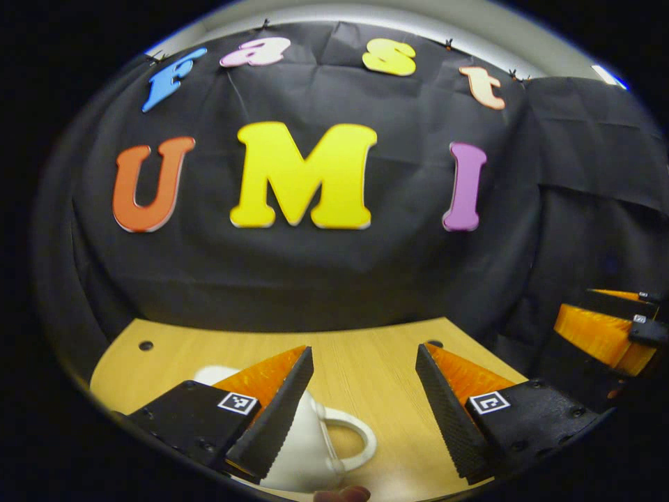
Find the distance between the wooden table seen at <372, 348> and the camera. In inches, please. 21.3 in
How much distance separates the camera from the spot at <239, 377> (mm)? 89 mm
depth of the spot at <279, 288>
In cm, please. 54.0 cm
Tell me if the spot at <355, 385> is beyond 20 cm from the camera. yes
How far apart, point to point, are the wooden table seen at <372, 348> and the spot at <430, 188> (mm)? 512 mm
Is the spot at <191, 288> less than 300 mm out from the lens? no
